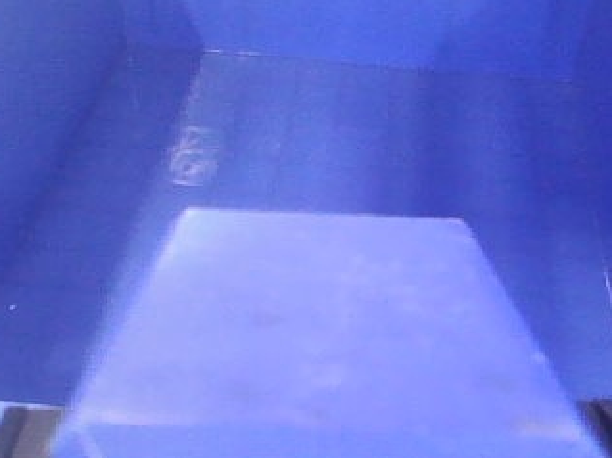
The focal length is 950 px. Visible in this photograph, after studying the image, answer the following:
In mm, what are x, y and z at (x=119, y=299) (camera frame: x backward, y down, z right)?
(-472, 35, -92)

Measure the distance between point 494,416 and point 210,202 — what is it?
0.463 meters

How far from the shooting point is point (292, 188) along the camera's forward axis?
1.774ft

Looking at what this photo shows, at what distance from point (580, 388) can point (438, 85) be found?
0.261 meters

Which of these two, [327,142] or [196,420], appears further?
[327,142]

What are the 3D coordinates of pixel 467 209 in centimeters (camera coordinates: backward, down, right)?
(-53.1, -1.1, 9.0)

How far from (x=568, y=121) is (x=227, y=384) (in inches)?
21.98

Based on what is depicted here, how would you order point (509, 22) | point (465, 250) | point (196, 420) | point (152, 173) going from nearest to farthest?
1. point (196, 420)
2. point (465, 250)
3. point (152, 173)
4. point (509, 22)

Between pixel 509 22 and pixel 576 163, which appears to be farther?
pixel 509 22

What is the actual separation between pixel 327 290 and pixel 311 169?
1.527 ft

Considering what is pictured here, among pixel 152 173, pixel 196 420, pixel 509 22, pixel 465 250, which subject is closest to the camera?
pixel 196 420

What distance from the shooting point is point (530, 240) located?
51.3cm

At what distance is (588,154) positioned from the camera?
0.567 metres

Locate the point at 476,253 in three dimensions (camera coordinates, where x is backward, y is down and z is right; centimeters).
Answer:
(-10.6, 0.3, 1.9)

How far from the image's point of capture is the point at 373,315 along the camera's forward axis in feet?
0.289

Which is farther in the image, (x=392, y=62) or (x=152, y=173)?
(x=392, y=62)

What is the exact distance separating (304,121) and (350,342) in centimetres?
51.6

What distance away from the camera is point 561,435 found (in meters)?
0.072

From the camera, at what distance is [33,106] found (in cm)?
49.7

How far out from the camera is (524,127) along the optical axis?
595 millimetres

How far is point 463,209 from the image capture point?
1.743 feet

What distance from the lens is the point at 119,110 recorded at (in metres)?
0.592
